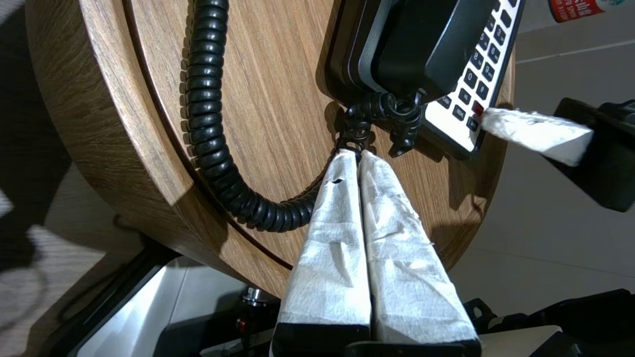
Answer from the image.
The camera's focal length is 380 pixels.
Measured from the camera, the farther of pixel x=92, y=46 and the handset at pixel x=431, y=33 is the handset at pixel x=431, y=33.
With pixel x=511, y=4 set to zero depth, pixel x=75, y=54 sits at -12.3 centimeters.
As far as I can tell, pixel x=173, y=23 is 16.5 centimeters from the camera.
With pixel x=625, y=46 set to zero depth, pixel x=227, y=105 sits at -65.9 centimeters.
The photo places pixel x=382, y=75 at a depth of 20.8 centimeters.
